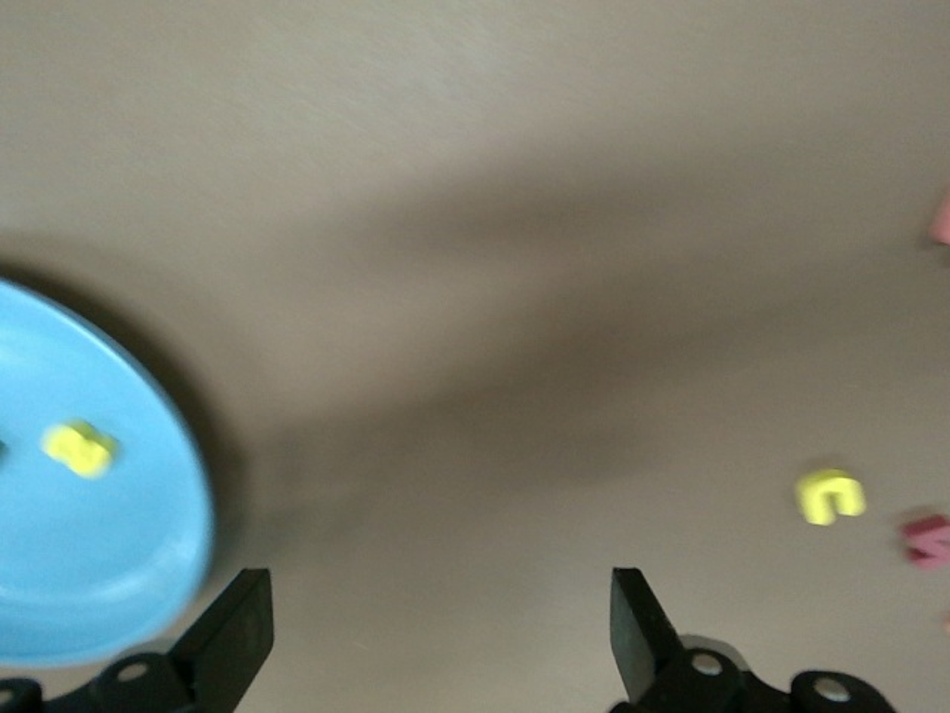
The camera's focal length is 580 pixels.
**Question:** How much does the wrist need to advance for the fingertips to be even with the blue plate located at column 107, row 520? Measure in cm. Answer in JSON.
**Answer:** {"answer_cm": 10.0}

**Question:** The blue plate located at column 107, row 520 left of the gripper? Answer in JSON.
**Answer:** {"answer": true}

